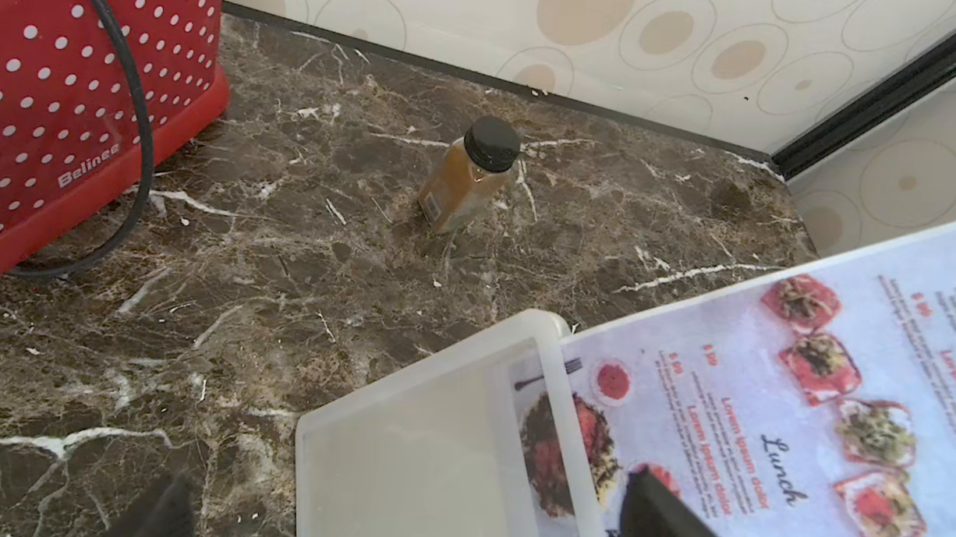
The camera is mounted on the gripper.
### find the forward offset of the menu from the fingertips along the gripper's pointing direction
4.4 cm.

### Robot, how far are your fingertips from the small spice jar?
32.5 cm.

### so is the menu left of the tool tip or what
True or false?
False.

